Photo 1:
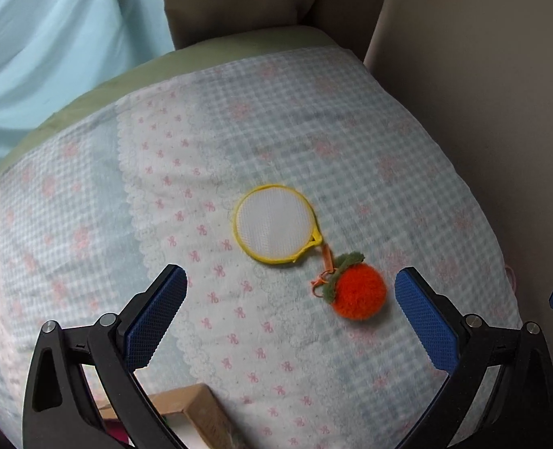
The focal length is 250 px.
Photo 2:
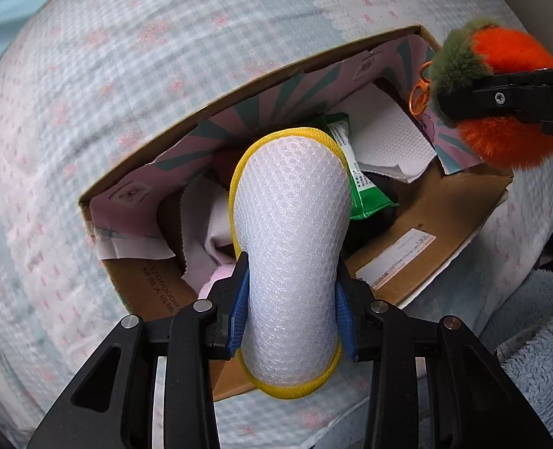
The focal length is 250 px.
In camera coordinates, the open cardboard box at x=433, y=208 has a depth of 19.5 cm.
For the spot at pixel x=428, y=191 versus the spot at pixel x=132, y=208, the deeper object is the spot at pixel x=428, y=191.
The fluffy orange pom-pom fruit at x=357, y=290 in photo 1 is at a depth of 25.9 cm.
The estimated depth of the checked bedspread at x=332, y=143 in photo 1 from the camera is 37.6 cm.
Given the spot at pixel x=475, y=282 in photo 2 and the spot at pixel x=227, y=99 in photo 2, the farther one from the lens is the spot at pixel x=475, y=282 in photo 2.
